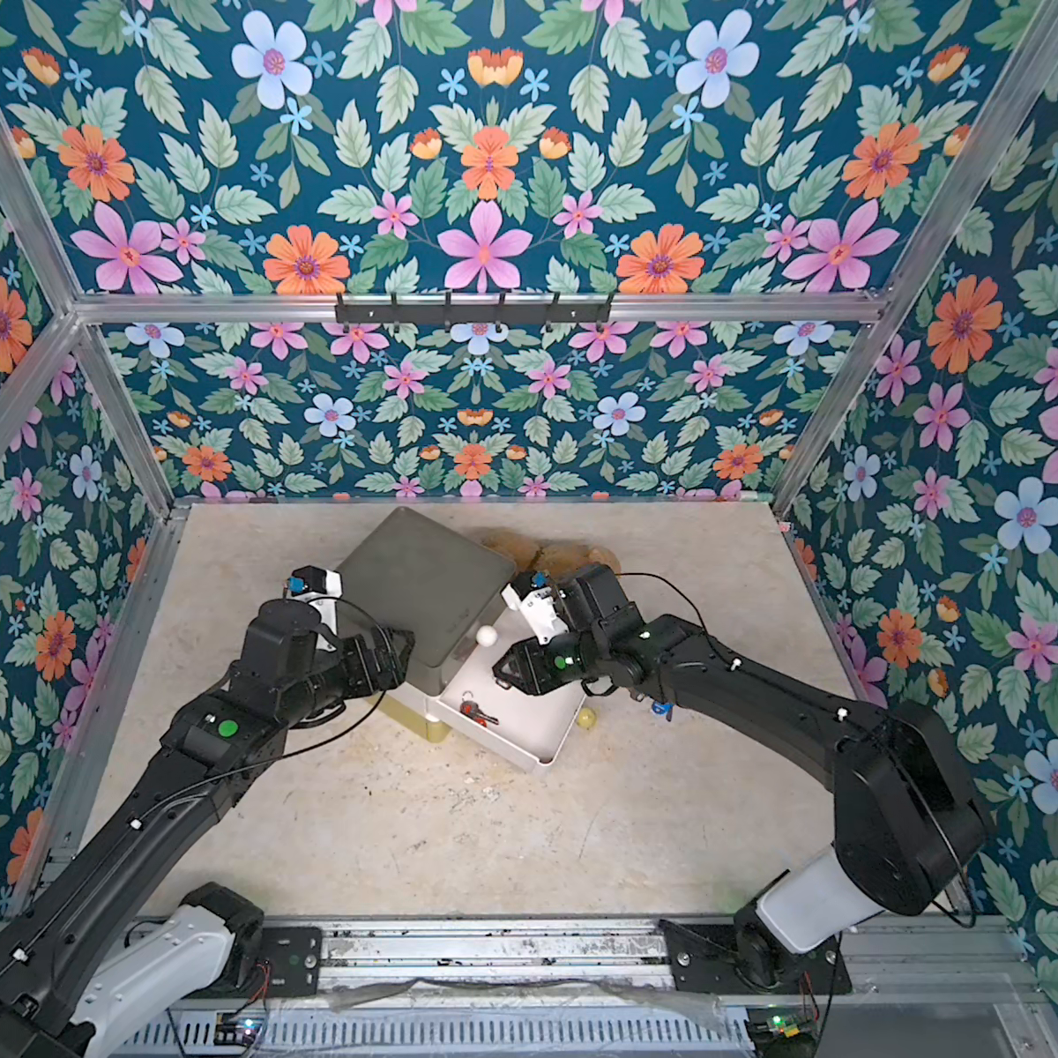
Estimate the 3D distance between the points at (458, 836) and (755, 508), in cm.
83.7
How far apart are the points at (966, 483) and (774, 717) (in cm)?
57.2
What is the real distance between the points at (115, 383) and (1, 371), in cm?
22.6
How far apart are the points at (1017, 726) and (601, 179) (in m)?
0.844
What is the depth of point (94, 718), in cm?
101.0
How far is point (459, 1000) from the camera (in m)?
0.738
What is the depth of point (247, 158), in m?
0.806
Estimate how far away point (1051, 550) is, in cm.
72.7
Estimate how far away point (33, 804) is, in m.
0.904
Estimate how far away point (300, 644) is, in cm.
57.5
